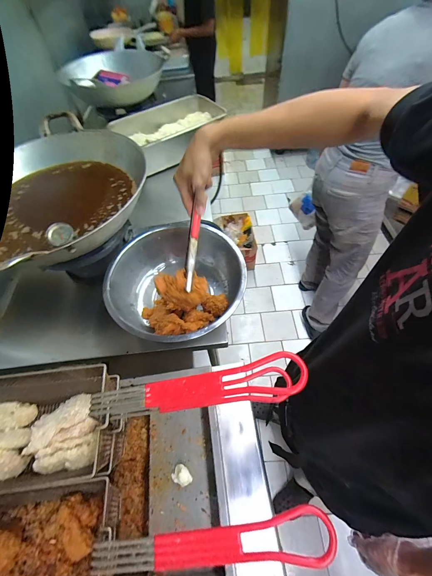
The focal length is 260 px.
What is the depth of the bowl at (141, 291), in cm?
74.3
